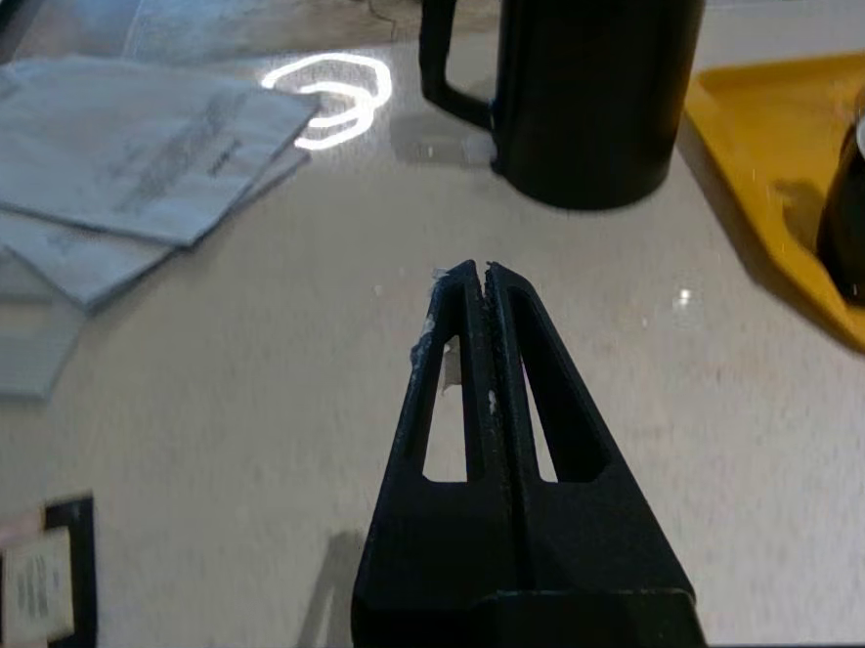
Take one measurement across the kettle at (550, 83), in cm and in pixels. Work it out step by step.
Real size ≈ 17.8 cm
Edge pixels: (421, 83), (687, 83)
Size in pixels = 687 - 421 = 266 px
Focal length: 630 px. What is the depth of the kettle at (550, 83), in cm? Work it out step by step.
Depth = focal length · real size / size in pixels = 630 · 17.8 / 266 = 42.2 cm
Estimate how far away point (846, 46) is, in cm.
57.6
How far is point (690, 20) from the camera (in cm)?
38.2
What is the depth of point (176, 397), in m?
0.388
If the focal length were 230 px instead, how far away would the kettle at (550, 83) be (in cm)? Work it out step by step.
Depth = focal length · real size / size in pixels = 230 · 17.8 / 266 = 15.4 cm
